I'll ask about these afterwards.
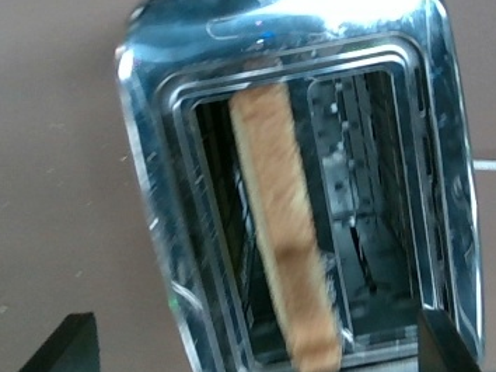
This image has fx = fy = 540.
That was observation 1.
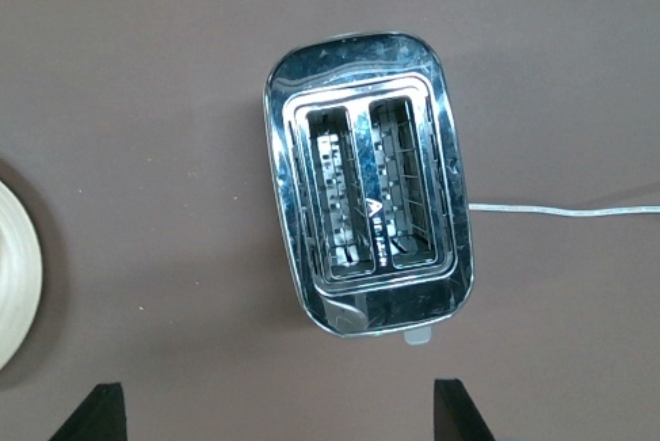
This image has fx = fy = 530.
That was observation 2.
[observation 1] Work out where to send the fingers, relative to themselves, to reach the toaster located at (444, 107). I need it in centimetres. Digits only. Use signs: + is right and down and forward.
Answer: 7.9, -5.7, 8.5
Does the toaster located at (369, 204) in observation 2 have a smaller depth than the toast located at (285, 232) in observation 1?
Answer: no
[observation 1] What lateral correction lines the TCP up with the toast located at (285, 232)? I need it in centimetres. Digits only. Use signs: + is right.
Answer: 0.7
